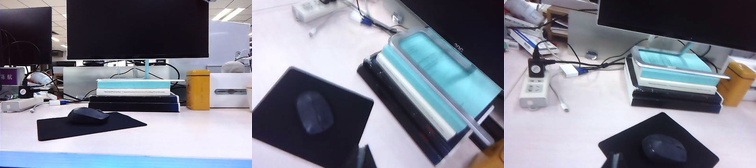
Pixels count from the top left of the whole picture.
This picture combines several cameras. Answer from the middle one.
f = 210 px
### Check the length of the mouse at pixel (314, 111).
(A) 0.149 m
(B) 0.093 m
B

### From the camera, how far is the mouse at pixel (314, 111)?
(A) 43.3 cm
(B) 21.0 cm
A

